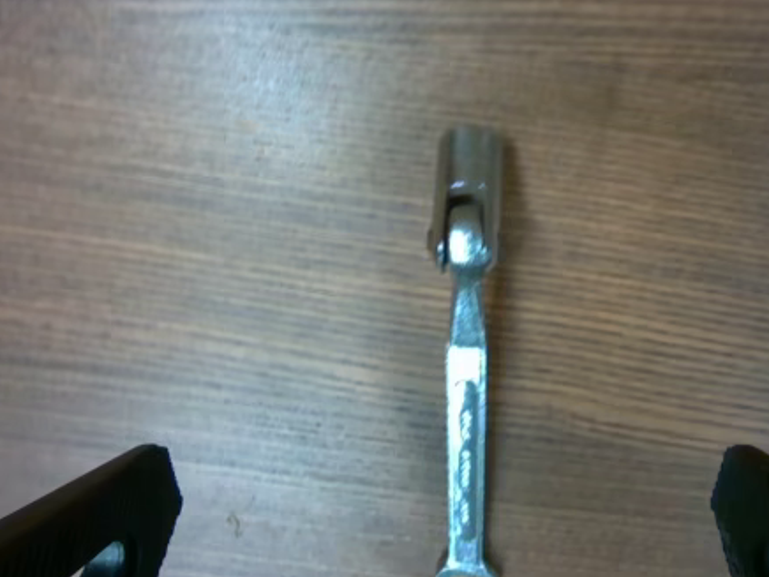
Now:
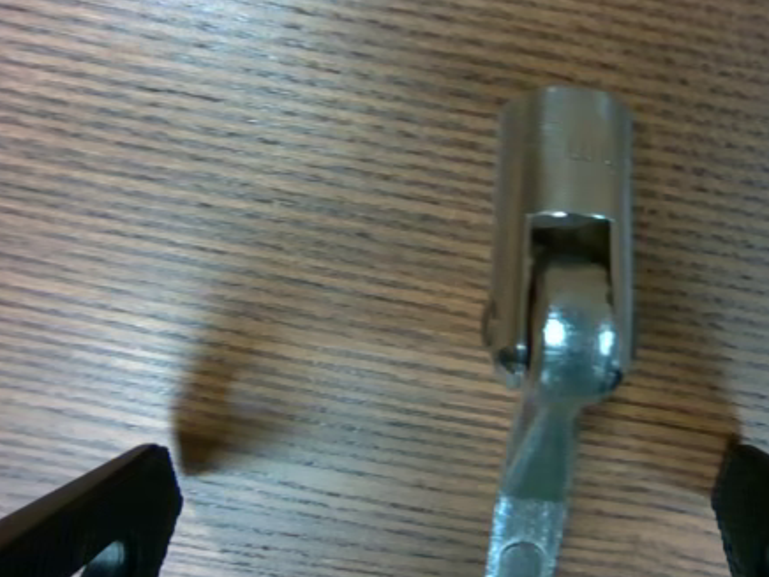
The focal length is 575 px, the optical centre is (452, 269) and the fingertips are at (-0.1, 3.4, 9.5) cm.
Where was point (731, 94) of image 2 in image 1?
[560, 129]
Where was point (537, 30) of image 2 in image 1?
[456, 103]
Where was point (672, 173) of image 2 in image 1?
[535, 172]
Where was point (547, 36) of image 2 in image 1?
[461, 105]
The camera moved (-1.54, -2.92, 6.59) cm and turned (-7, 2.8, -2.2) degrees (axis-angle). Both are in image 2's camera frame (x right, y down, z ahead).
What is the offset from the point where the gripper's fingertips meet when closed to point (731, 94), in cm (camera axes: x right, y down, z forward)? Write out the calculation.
Match in image 1: (560, 129)
Lens distortion: small
Without the rotation = (560, 129) rotated by (7, -2.8, 2.2) degrees = (541, 57)
Parallax in x = 541 - 731 = -190 px
Pixels from centre = 541 - 452 = 89 px
Depth = (focal length · move right - pixels from centre · move ahead) / parallax = (575 · (-1.54) - 89 · 6.59) / (-190) = (-885.5 - 586.51) / (-190) = -1472.01 / (-190) = 7.7 cm
Right of the camera = (x - centre x) · depth / focal length = (731 - 452) · 7.7 / 575 = 3.7 cm
Down from the camera = (y - centre y) · depth / focal length = (94 - 269) · 7.7 / 575 = -2.3 cm
Offset = (right, down, depth) - fingertips = (3.7, -2.3, 7.7) - (-0.1, 3.4, 9.5) = (3.8, -5.7, -1.8) cm
Between the fingers? no
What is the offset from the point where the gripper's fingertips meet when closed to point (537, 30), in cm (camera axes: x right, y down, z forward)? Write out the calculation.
Match in image 1: (456, 103)
Lens distortion: small
Without the rotation = (456, 103) rotated by (7, -2.8, 2.2) degrees = (435, 23)
Parallax in x = 435 - 537 = -102 px
Pixels from centre = 435 - 452 = -17 px
Depth = (focal length · move right - pixels from centre · move ahead) / parallax = (575 · (-1.54) - (-17) · 6.59) / (-102) = (-885.5 - (-112.03)) / (-102) = -773.47 / (-102) = 7.6 cm
Right of the camera = (x - centre x) · depth / focal length = (537 - 452) · 7.6 / 575 = 1.1 cm
Down from the camera = (y - centre y) · depth / focal length = (30 - 269) · 7.6 / 575 = -3.2 cm
Offset = (right, down, depth) - fingertips = (1.1, -3.2, 7.6) - (-0.1, 3.4, 9.5) = (1.2, -6.6, -1.9) cm
Between the fingers? no
